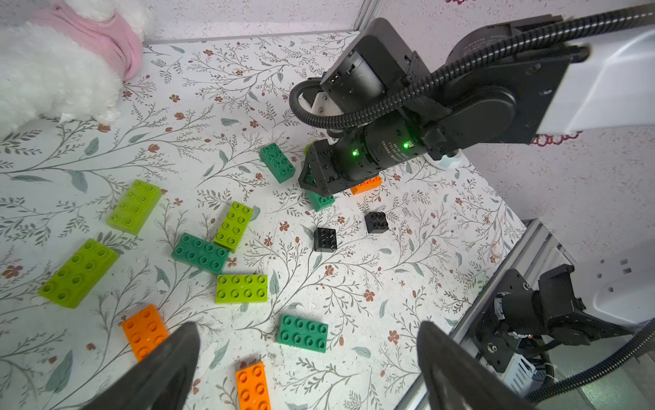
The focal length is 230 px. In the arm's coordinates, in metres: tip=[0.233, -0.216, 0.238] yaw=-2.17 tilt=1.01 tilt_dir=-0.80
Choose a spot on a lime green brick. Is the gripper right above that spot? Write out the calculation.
Lime green brick: pixel (128, 218)
Where the gripper would land: (256, 336)
Gap right in the image: about -0.173 m
Gap up in the image: about 0.122 m
Image right, in the arm's axes = (cos(yaw), sin(yaw)) = (cos(-2.17), sin(-2.17)) = (-0.564, -0.826)
Image up, in the arm's axes = (-sin(yaw), cos(yaw)) = (0.826, -0.564)
Move = gap right * image right + gap up * image up = -0.173 * (-0.564, -0.826) + 0.122 * (0.826, -0.564) = (0.198, 0.074) m
Target = tip + move = (0.233, -0.216) + (0.198, 0.074) = (0.431, -0.142) m
Length of the move = sqrt(0.198^2 + 0.074^2) = 0.211 m
Lined up (within 0.02 m)? 0.211 >= 0.02, so no
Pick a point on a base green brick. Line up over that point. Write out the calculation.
Base green brick: pixel (71, 282)
Where the gripper would land: (256, 336)
Gap right in the image: about -0.202 m
Gap up in the image: about 0.047 m
Image right, in the arm's axes = (cos(yaw), sin(yaw)) = (cos(-2.17), sin(-2.17)) = (-0.564, -0.826)
Image up, in the arm's axes = (-sin(yaw), cos(yaw)) = (0.826, -0.564)
Move = gap right * image right + gap up * image up = -0.202 * (-0.564, -0.826) + 0.047 * (0.826, -0.564) = (0.153, 0.140) m
Target = tip + move = (0.233, -0.216) + (0.153, 0.140) = (0.386, -0.076) m
Length of the move = sqrt(0.153^2 + 0.140^2) = 0.207 m
Lined up to begin with (within 0.02 m)? 0.207 >= 0.02, so no
